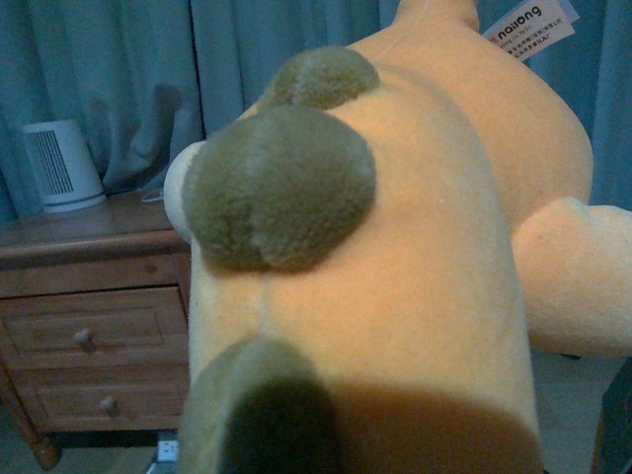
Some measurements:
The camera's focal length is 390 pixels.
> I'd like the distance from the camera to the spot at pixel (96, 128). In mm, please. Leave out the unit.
932
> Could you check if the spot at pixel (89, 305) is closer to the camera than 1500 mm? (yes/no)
Yes.
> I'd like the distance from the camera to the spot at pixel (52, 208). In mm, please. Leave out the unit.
931
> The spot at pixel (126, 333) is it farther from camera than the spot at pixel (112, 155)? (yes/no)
No.
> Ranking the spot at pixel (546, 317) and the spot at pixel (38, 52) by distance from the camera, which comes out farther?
spot at pixel (38, 52)
